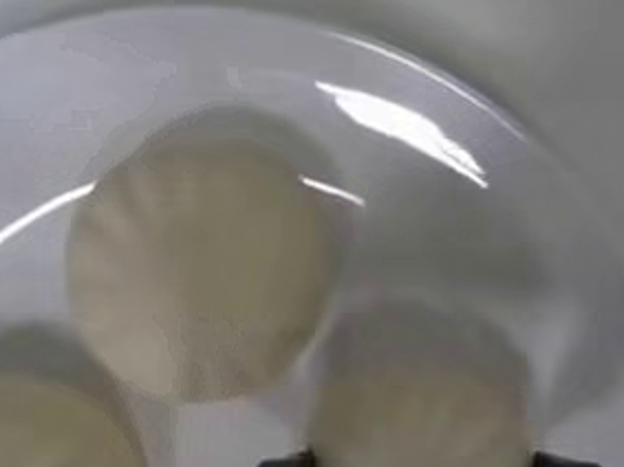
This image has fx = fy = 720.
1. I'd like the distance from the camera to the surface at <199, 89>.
About 23.5 centimeters.
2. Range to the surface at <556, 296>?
It's about 23.1 centimeters away.
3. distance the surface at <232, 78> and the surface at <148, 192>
Just about 4.6 centimeters.
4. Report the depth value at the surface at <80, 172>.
The surface at <80, 172> sits about 24.2 centimeters away.
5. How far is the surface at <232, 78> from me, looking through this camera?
I'd say 23.3 centimeters.
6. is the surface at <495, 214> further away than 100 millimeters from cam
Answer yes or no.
yes
